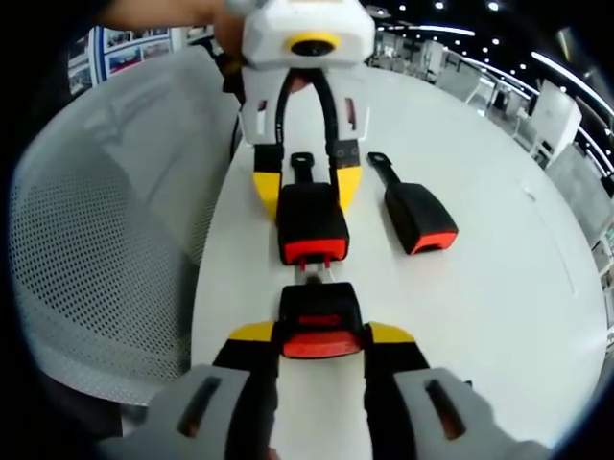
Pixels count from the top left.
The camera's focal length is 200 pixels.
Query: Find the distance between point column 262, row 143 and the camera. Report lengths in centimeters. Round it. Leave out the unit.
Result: 14
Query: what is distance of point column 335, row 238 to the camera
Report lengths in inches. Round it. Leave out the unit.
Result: 5
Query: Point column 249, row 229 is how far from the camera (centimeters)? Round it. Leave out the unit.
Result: 18
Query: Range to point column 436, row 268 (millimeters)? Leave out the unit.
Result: 157
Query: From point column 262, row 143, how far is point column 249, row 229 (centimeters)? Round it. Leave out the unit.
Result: 8
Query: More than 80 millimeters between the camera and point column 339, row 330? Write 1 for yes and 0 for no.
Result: 1
